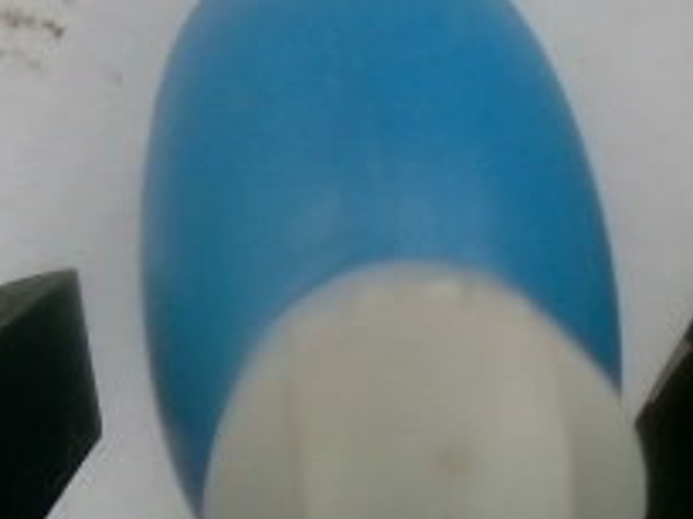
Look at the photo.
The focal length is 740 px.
point <650, 228> depth: 24.0 centimetres
point <677, 215> camera distance: 23.9 centimetres
point <39, 167> camera distance: 23.1 centimetres
sensor-to-point <636, 290> distance: 24.4 centimetres
point <650, 228> / point <677, 215> distance: 1.0 centimetres
measured depth of point <39, 161>: 23.0 centimetres
estimated depth of point <691, 395>: 36.9 centimetres
